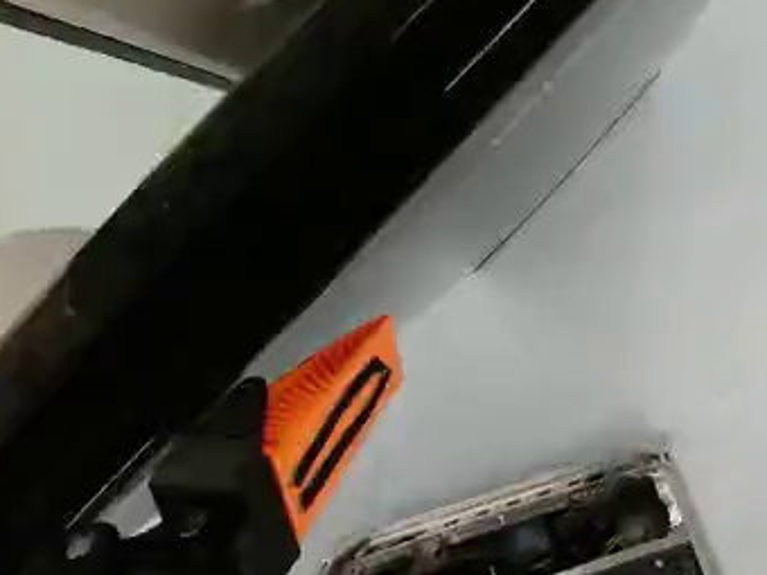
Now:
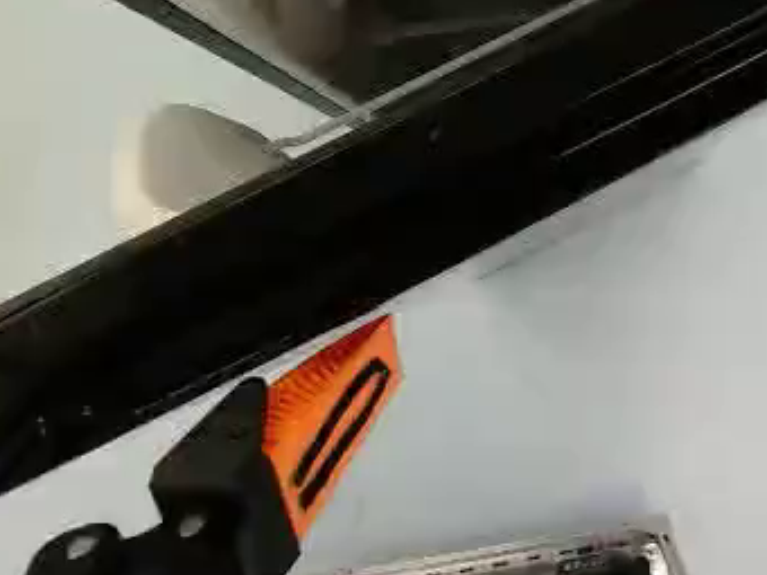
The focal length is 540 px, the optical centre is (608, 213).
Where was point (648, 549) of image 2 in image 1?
[652, 468]
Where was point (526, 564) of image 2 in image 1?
[538, 499]
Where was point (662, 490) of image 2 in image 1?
[663, 410]
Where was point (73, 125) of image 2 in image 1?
[21, 147]
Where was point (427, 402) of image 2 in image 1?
[420, 363]
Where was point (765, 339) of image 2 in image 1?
[746, 253]
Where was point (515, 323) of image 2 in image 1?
[493, 275]
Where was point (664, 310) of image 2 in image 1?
[639, 239]
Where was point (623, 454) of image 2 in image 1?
[620, 384]
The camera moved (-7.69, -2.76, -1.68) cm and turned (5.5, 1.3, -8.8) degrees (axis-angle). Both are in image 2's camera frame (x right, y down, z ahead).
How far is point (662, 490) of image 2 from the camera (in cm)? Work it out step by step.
Match in image 1: (663, 410)
Lens distortion: small
Corrected for the turn = (663, 410) rotated by (-5.5, -1.3, 8.8) degrees = (617, 476)
Disparity in x = 617 - 662 = -45 px
Pixels from centre = 617 - 608 = 9 px
Depth = (focal length × move right - pixels from centre × move ahead) / disparity = (540 × (-7.69) - 9 × (-1.68)) / (-45) = (-4152.6 - (-15.12)) / (-45) = -4137.48 / (-45) = 91.9 cm
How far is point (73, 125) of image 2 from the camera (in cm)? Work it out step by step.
Match in image 1: (21, 147)
Lens distortion: too large to triangulate
Estimated depth ≈ 85.3 cm
